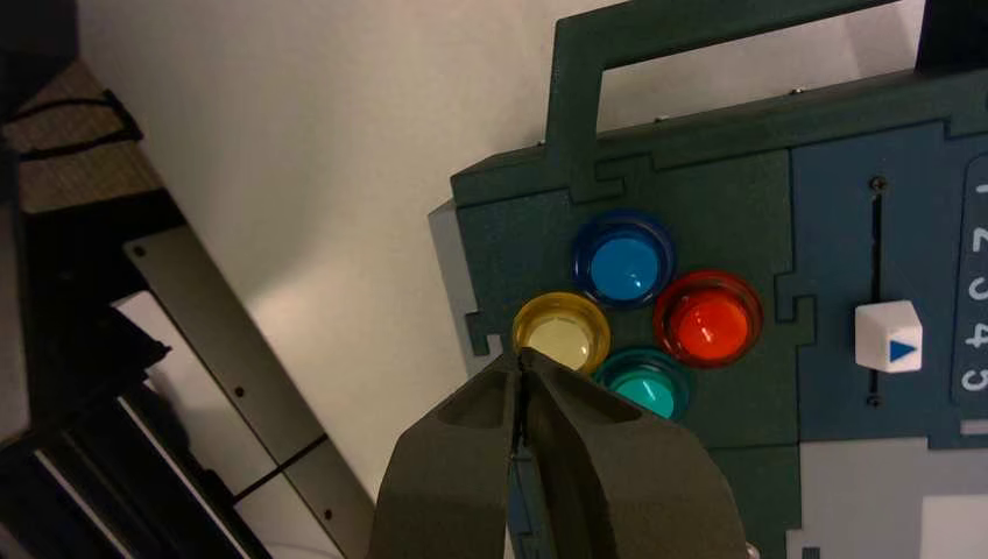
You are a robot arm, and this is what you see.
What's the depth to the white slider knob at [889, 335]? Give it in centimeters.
13.5 centimeters
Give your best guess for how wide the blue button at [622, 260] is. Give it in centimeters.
3.1 centimeters
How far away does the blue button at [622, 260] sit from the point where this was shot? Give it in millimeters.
148 millimeters
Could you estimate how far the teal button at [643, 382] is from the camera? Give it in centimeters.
16.0 centimeters
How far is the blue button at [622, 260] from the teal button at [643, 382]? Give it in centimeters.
4.2 centimeters
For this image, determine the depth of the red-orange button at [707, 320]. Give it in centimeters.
14.8 centimeters
